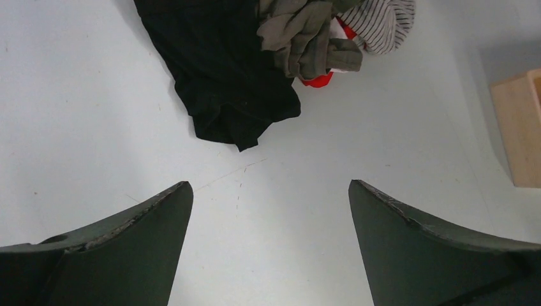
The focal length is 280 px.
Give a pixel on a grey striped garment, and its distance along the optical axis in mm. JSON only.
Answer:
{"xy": [383, 19], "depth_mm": 318}

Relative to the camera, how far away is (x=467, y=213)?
38.6 centimetres

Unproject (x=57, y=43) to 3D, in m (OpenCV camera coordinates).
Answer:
(-0.249, -0.127, 0.314)

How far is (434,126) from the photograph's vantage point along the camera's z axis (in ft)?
1.275

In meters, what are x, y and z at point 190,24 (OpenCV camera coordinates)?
(-0.089, -0.140, 0.297)

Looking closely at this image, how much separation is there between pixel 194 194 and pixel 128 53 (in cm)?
18.7

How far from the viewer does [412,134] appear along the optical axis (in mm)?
382

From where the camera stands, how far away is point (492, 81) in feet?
1.353

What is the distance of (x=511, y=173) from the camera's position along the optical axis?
1.329ft

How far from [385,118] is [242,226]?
9.46 inches

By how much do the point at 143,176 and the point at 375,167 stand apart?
0.958 ft

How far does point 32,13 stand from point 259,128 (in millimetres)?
292

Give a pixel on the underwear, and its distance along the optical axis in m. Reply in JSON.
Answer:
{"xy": [306, 38], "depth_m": 0.280}

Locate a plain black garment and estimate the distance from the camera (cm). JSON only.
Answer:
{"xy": [223, 70], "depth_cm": 31.0}

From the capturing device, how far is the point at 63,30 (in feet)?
1.039

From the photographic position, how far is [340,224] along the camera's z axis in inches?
13.88

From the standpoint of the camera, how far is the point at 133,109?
322 millimetres

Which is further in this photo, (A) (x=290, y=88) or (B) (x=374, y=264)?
(A) (x=290, y=88)

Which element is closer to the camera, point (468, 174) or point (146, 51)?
point (146, 51)

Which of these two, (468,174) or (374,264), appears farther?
(468,174)
